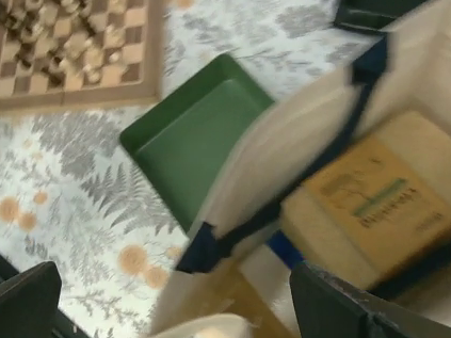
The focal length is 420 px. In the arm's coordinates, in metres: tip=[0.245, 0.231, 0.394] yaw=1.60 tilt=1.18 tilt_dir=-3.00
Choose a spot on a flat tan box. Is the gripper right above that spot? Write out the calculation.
Flat tan box: at (386, 197)
Where the gripper would land: (259, 322)
Gap right in the picture: about 0.124 m
Gap up in the picture: about 0.091 m
Picture right, in the arm's axes = (cos(yaw), sin(yaw)) = (cos(1.60), sin(1.60)) = (-0.029, 1.000)
Picture up, in the arm's axes = (-sin(yaw), cos(yaw)) = (-1.000, -0.029)
Move = gap right * picture right + gap up * picture up = 0.124 * (-0.029, 1.000) + 0.091 * (-1.000, -0.029) = (-0.095, 0.121) m
Goal = tip + move = (0.245, 0.231) + (-0.095, 0.121) = (0.150, 0.352) m
Distance to move = sqrt((-0.095)^2 + 0.121^2) = 0.154 m
Lined up (within 0.02 m)? 0.154 >= 0.02, so no
